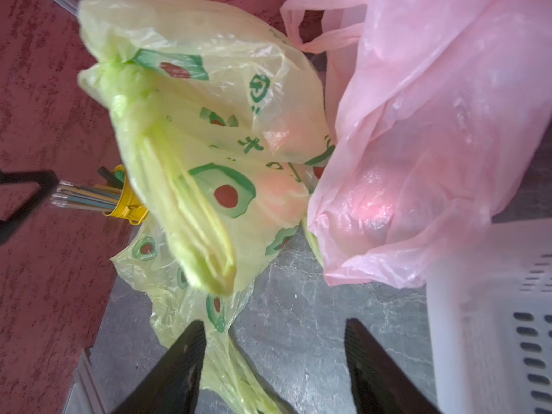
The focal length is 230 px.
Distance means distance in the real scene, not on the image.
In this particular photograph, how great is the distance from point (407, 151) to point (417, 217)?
0.132 feet

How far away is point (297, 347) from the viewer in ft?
0.92

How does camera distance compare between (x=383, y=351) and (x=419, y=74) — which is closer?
(x=383, y=351)

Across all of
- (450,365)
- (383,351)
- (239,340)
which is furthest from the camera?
(239,340)

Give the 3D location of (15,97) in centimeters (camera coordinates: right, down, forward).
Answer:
(-50.4, -19.8, 43.2)

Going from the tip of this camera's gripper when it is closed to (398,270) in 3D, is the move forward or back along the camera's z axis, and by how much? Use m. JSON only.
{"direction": "forward", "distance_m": 0.062}

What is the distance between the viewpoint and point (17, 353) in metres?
0.51

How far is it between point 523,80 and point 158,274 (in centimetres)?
49.1

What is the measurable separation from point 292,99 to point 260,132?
0.03 metres

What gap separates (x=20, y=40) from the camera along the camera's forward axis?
1.386ft

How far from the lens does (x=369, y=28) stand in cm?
12.1

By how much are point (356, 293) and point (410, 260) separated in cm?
12.0

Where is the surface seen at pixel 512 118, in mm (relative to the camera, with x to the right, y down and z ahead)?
(96, -34, 96)

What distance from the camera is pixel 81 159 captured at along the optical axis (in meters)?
0.53

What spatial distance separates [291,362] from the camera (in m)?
0.28

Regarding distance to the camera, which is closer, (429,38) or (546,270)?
(429,38)

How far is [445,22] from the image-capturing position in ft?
0.31

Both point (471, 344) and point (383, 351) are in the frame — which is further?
point (471, 344)

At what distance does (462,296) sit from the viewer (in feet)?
0.43

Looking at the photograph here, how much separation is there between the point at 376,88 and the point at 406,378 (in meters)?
0.12

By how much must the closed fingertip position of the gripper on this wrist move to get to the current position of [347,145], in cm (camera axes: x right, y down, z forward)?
(4.5, -8.3, 4.4)

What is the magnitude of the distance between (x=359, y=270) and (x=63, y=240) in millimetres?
662

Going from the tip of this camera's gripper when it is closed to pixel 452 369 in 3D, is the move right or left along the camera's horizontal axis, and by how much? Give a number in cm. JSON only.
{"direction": "right", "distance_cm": 9.2}

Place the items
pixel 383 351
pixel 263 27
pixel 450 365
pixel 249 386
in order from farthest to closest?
pixel 249 386 > pixel 263 27 > pixel 450 365 > pixel 383 351

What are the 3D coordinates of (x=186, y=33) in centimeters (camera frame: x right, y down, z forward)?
(-5.2, -9.4, 13.2)

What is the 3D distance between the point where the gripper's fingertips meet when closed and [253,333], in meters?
0.25

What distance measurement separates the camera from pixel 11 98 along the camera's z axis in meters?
0.43
